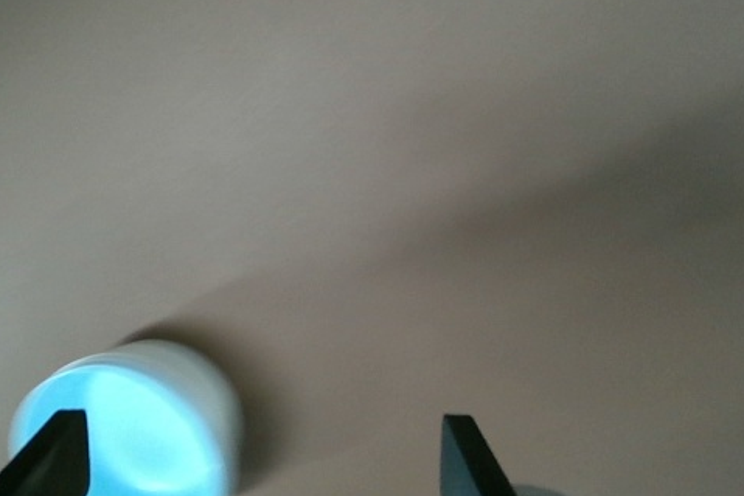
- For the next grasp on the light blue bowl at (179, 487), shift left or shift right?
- Left.
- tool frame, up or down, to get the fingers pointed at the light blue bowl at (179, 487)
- Down.
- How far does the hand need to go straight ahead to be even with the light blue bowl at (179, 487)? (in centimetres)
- 17.1 cm.
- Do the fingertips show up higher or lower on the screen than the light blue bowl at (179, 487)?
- Higher.
